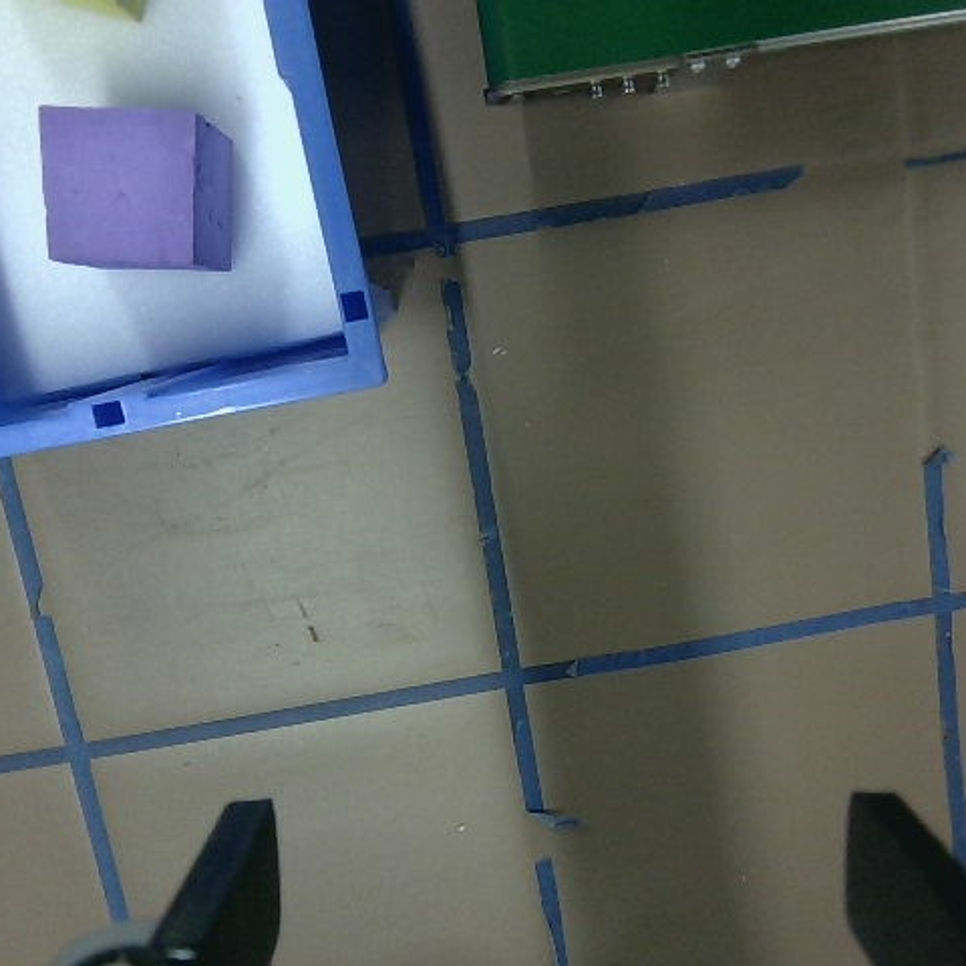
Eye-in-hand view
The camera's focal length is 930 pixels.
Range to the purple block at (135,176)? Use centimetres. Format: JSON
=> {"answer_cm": 36.8}
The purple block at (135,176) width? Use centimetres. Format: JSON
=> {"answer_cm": 7.6}
